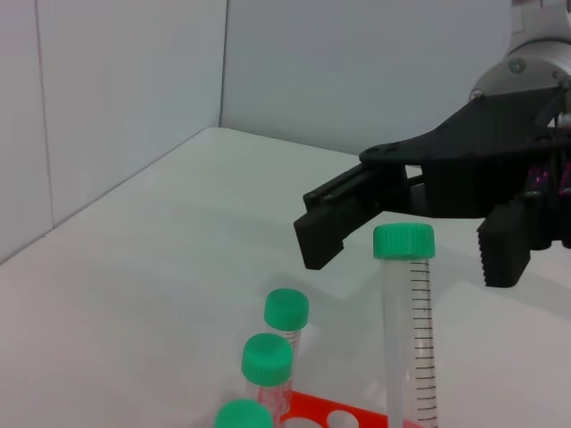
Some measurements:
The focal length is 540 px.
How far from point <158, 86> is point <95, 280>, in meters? Somewhere around 0.267 metres.
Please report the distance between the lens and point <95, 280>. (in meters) Maybe 0.442 metres.
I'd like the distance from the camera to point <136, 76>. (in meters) About 0.571 metres.
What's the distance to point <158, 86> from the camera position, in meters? Its depth is about 0.619 metres.
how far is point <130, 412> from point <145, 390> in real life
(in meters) About 0.019 metres, straight-line.
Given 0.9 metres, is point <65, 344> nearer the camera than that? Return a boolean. True
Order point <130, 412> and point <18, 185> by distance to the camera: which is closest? Point <130, 412> is in front.
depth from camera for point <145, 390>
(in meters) Around 0.349 metres.
